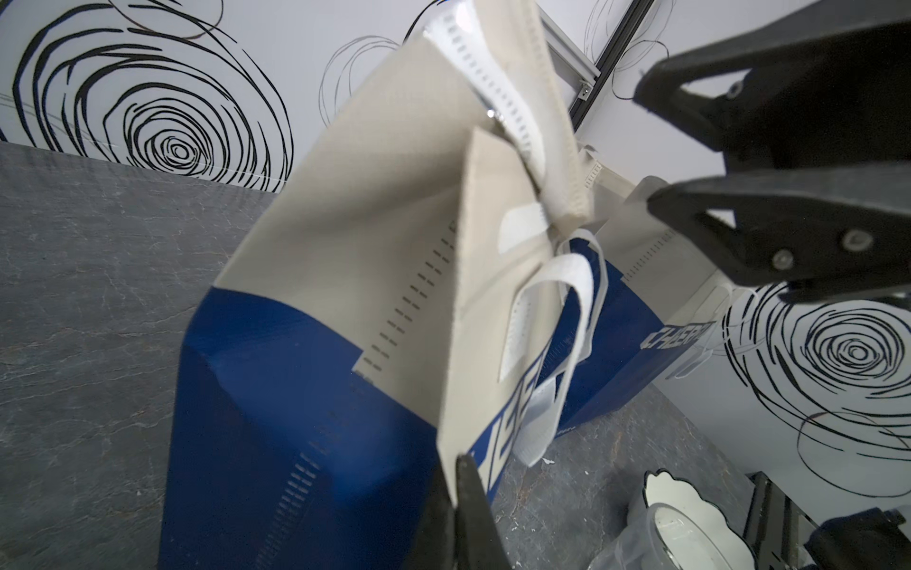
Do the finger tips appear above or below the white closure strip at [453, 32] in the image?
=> below
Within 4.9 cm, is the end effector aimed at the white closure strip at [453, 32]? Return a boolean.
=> false
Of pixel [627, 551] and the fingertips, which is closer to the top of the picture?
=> the fingertips
